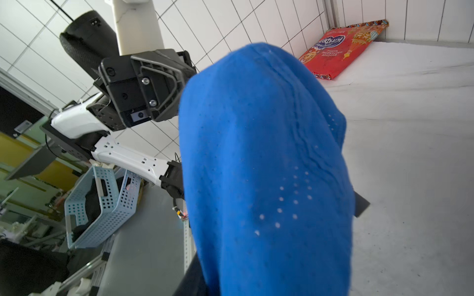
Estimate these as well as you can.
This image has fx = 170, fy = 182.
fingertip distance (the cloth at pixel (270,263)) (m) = 0.048
